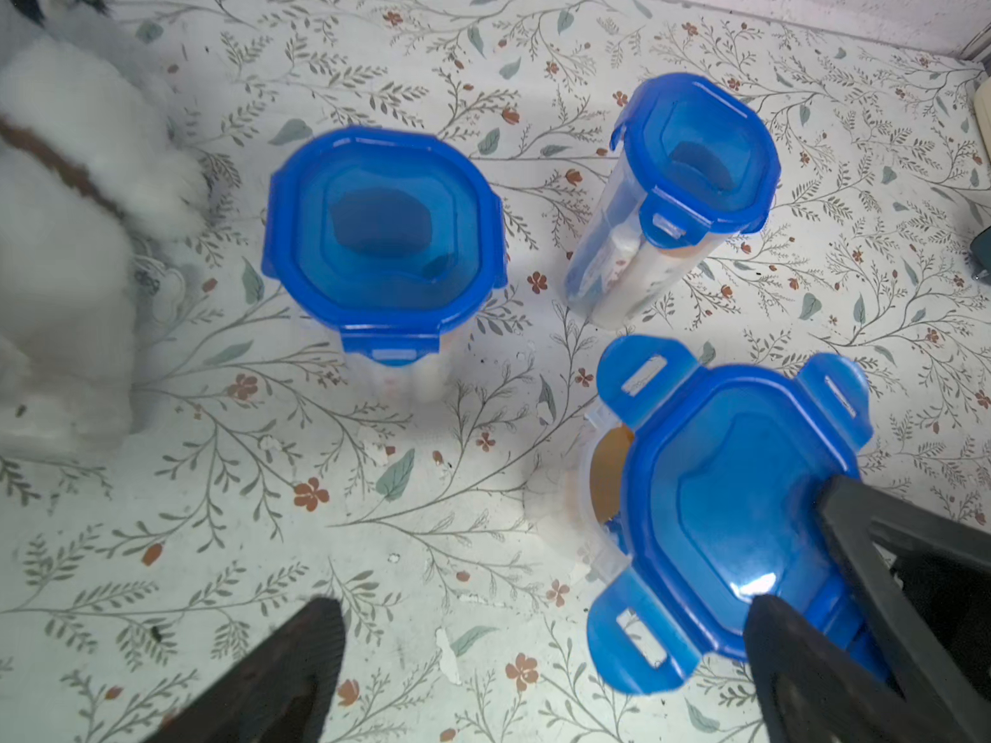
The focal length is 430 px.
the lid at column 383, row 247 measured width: 8.7 centimeters
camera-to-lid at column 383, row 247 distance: 16.4 centimeters
